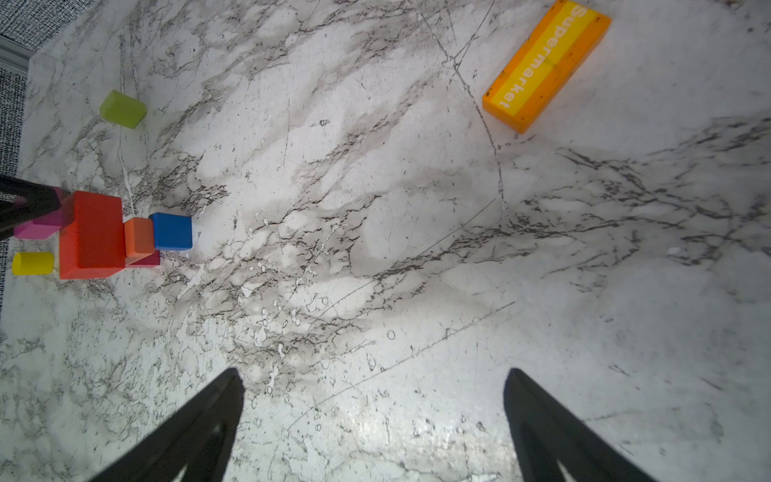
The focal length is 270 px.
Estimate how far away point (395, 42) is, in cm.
19.0
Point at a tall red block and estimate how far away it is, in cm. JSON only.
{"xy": [92, 242], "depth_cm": 20.9}
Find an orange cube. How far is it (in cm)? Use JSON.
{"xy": [137, 228], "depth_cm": 22.7}
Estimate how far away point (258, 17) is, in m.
0.251
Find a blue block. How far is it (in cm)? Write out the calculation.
Location: (172, 228)
Endpoints: (170, 214), (170, 250)
Size in pixels = 250 - 214 = 36 px
Physical size ~ 3.1 cm
Depth = focal length * physical size / size in pixels = 270 * 3.1 / 36 = 23.2 cm
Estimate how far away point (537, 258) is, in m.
0.144
